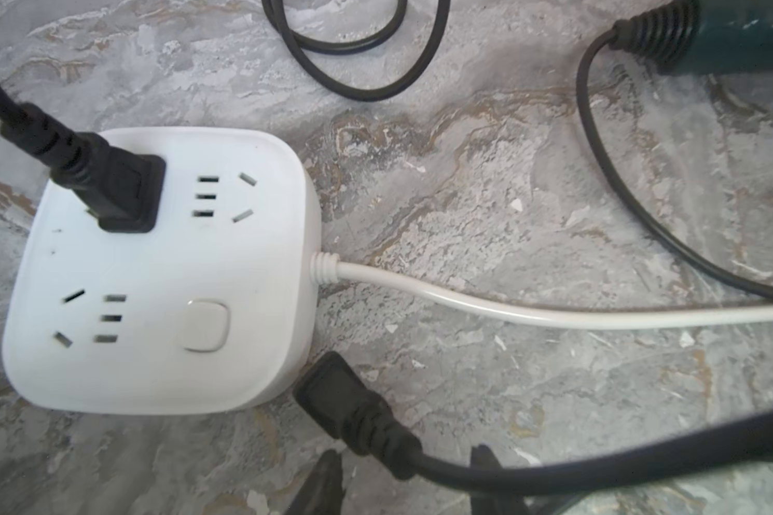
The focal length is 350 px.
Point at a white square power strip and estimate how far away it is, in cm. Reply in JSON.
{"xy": [167, 319], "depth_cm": 11.2}
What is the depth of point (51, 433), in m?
0.131
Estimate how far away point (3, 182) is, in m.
0.157
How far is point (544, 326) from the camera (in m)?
0.141
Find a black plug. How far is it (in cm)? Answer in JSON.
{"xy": [115, 179], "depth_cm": 10.9}
